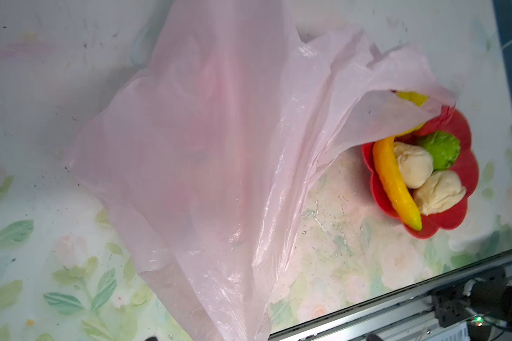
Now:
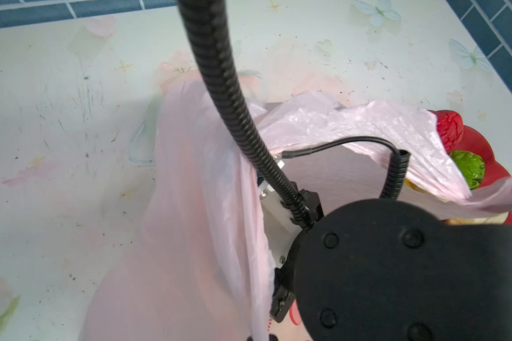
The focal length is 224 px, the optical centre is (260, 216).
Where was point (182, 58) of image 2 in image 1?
out of view
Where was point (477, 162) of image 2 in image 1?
[455, 145]
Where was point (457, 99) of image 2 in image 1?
[460, 83]
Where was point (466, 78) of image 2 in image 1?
[475, 63]
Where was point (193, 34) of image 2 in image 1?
moved
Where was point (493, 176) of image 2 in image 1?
[463, 163]
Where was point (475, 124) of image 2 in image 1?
[466, 111]
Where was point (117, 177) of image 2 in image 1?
[118, 78]
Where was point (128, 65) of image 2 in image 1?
out of view
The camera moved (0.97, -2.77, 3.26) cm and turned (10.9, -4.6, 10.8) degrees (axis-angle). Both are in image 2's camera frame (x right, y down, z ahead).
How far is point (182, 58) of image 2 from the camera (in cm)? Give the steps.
Same point in image 1: out of view, so can't triangulate
Depth by eye ≈ 41.3 cm
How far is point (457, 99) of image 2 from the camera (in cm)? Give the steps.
Same point in image 1: (460, 83)
Lens distortion: small, but non-square pixels can throw off triangulation
Depth by eye ≈ 48.6 cm
